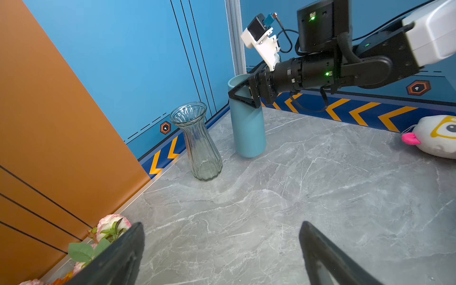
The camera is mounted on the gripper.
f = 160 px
Which way would a fan aimed from the pink bloom at pixel (105, 224) at the blue vase at pixel (247, 120) push the air, right or left as seen by the camera? Answer: right
From the camera's view, to catch the pink bloom at pixel (105, 224) before it topples sideways into the blue vase at pixel (247, 120), put the support on its right or left side? Answer: right
Sorting the blue vase at pixel (247, 120) and the pink bloom at pixel (105, 224) by pixel row counted from the top, largest first, which ends up first in the list: the blue vase at pixel (247, 120) or the pink bloom at pixel (105, 224)? Answer: the pink bloom
